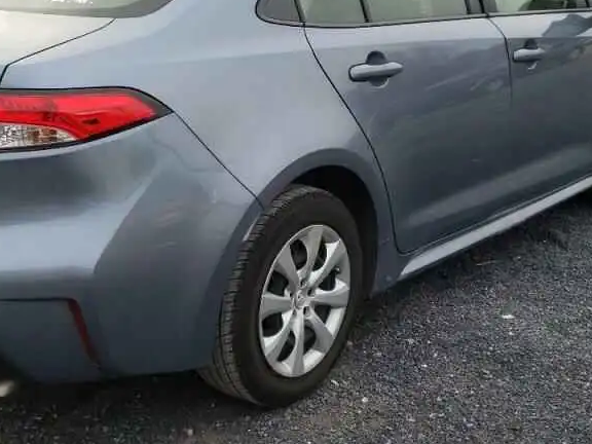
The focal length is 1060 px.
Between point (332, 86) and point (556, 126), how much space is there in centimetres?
161

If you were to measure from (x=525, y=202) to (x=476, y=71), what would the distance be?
0.82 metres

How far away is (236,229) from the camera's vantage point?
2.93 m

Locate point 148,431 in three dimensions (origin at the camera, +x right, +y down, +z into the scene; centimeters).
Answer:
(-45, 64, 317)

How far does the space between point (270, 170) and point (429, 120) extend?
0.88 metres

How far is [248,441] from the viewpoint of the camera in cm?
316

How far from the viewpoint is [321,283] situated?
3.38m

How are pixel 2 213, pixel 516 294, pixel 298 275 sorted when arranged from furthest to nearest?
pixel 516 294 → pixel 298 275 → pixel 2 213

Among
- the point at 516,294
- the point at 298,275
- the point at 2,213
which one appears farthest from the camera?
the point at 516,294

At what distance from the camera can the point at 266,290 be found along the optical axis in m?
3.16

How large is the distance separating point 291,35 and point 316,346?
98cm

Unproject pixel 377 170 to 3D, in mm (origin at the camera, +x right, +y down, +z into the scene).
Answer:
(261, -166, 3475)

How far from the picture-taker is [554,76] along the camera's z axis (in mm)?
4447

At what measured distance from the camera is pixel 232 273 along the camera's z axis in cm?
300

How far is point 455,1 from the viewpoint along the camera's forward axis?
396cm

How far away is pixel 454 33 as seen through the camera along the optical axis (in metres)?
3.84

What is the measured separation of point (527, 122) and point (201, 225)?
75.8 inches

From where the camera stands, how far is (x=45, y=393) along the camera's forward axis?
333cm

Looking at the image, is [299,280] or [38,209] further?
[299,280]

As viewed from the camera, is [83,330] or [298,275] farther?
[298,275]

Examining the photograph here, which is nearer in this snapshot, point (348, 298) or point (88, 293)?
point (88, 293)

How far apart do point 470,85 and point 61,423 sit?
1872 mm

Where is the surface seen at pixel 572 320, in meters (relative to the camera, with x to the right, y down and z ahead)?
(1.06, 0.38, 4.15)
